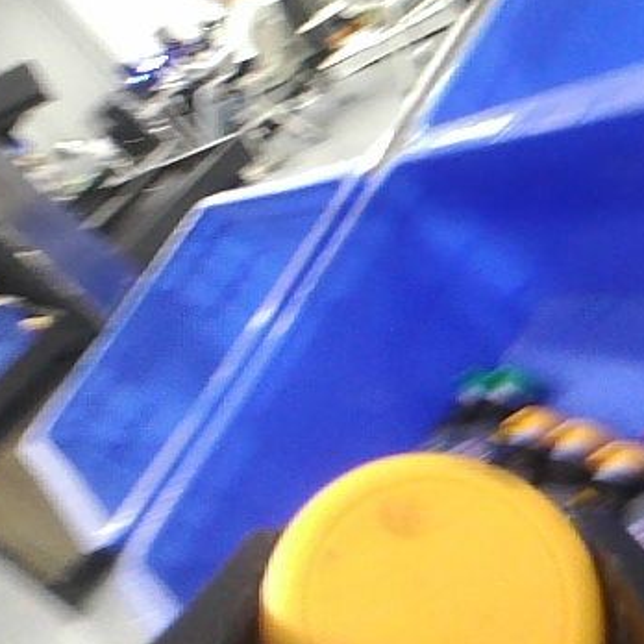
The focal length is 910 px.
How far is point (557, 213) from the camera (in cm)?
55.3
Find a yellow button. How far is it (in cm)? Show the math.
Pixel: (433, 620)
Edge pixels: (261, 630), (604, 630)
Apparent size = 604 − 261 = 343 px
Physical size ≈ 3.5 cm
Distance from the camera = focal length × physical size / apparent size = 910 × 3.5 / 343 = 9.3 cm
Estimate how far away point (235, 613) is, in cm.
9.0
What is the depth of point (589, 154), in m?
0.474
